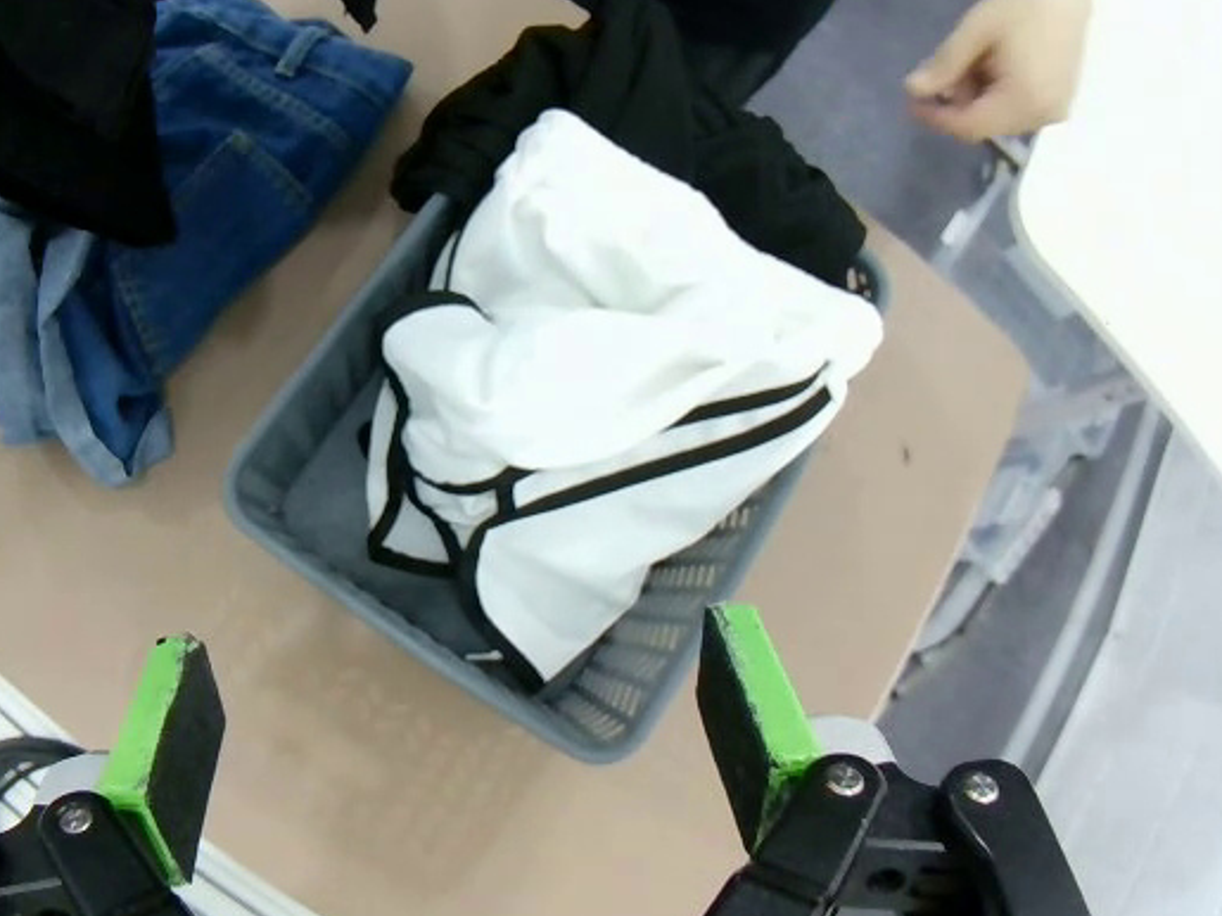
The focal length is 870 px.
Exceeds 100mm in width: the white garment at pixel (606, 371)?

Yes

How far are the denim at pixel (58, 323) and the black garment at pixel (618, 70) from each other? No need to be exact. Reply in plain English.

The straight-line distance between the denim at pixel (58, 323) and the black garment at pixel (618, 70) is 320mm.

